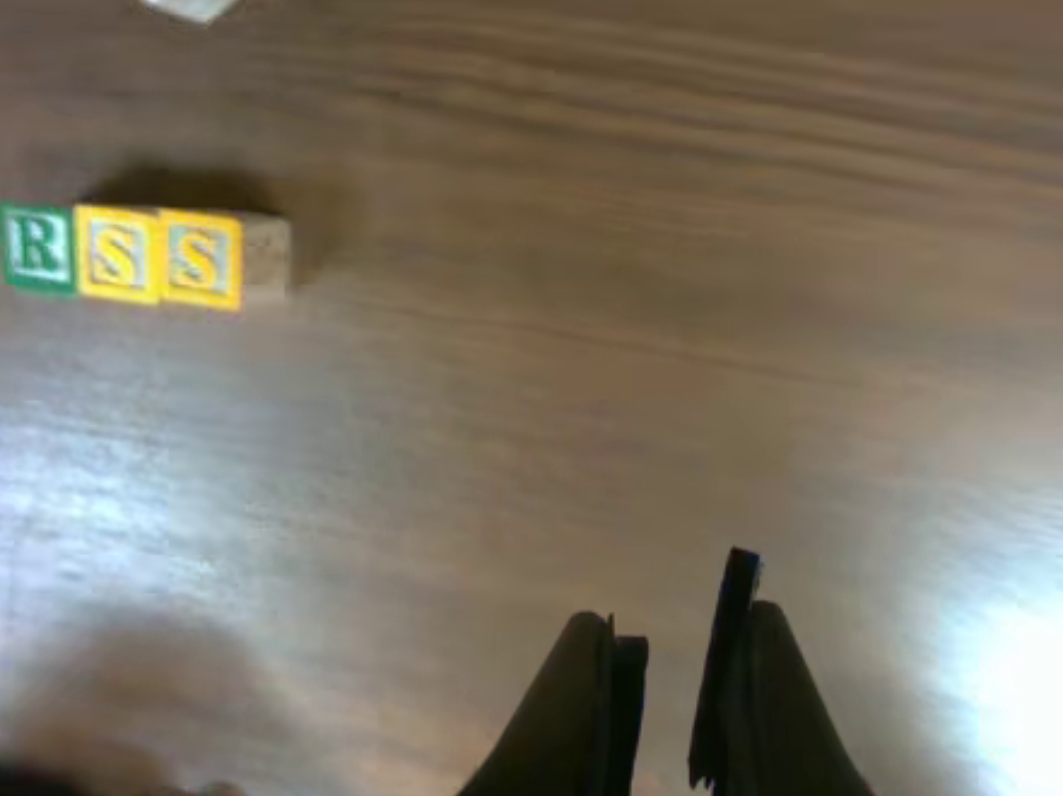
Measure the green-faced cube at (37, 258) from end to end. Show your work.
True span ≈ 2.8 cm
Edge pixels: (37, 208), (37, 290)
Span in pixels = 290 - 208 = 82 px
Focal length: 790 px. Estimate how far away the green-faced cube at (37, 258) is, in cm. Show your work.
Depth = focal length × true span / span in pixels = 790 × 2.8 / 82 = 27.0 cm
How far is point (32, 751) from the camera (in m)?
0.358
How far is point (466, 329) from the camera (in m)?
0.284
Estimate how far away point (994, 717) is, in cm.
28.4
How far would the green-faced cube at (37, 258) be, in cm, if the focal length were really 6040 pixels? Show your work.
Depth = focal length × true span / span in pixels = 6040 × 2.8 / 82 = 206.2 cm
